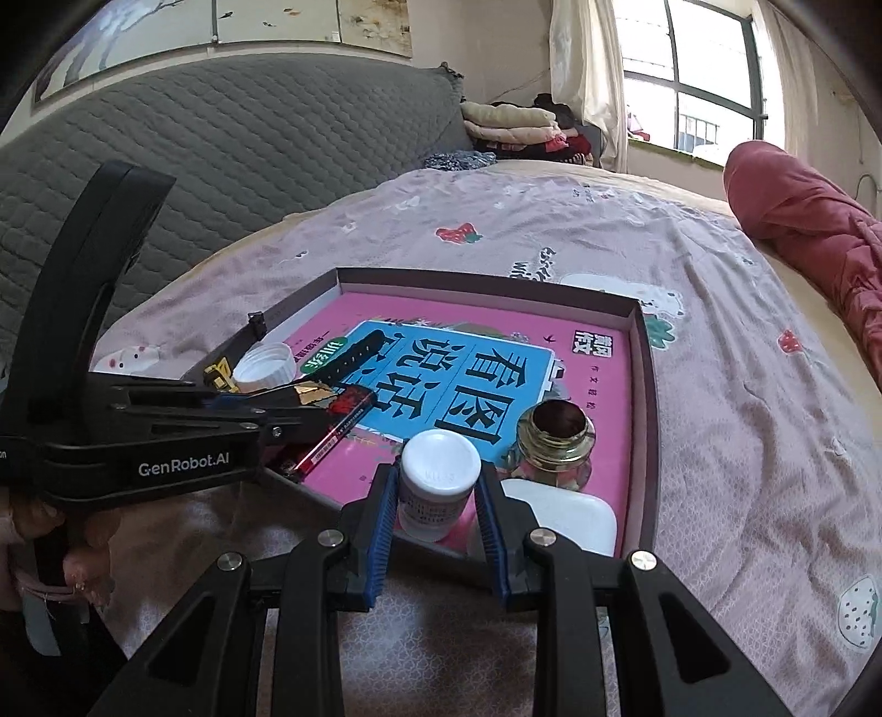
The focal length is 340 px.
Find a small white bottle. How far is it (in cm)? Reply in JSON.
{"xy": [439, 461], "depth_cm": 11.1}
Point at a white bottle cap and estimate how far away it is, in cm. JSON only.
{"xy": [268, 367], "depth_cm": 23.4}
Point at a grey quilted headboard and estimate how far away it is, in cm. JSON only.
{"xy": [262, 138], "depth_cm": 60.3}
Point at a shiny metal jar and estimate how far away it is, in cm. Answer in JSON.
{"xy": [552, 447], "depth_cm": 13.5}
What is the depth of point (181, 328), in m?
0.333
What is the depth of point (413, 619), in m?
0.119
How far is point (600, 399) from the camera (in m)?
0.194
